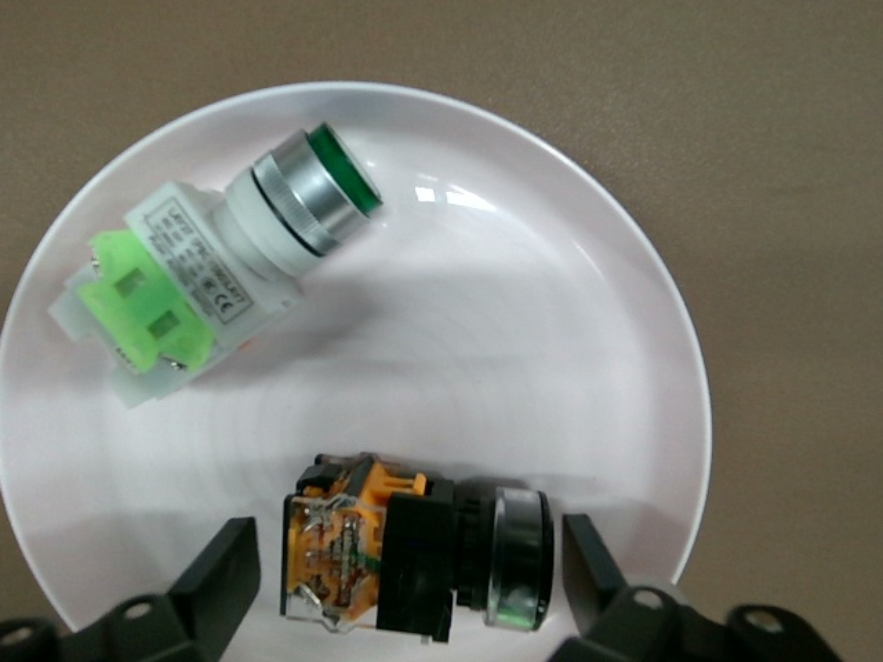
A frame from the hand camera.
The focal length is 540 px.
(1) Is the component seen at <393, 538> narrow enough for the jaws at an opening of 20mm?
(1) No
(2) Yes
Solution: (1)
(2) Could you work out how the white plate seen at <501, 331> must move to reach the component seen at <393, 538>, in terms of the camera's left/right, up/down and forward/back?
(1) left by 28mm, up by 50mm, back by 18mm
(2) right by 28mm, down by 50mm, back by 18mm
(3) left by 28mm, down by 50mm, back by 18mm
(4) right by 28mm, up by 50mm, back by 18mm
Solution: (3)
